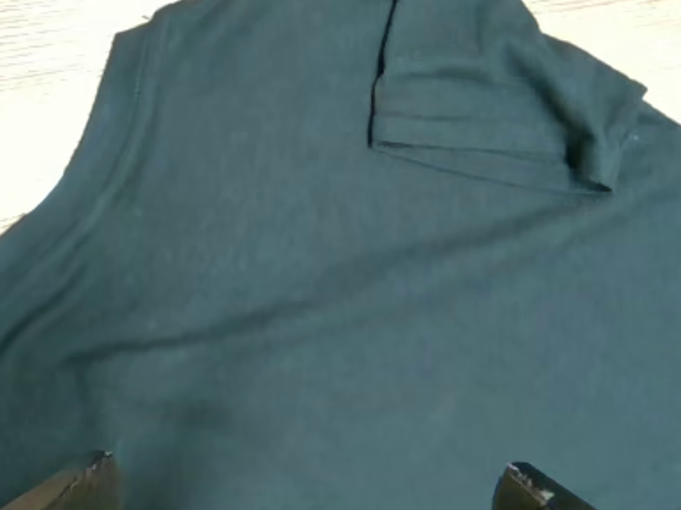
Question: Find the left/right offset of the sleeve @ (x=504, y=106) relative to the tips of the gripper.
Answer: 11.3 cm to the right to line up with the sleeve @ (x=504, y=106).

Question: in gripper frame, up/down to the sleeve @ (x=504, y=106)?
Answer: Nudge it 1.7 cm up.

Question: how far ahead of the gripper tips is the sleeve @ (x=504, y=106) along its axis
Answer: Around 27.4 cm to go.

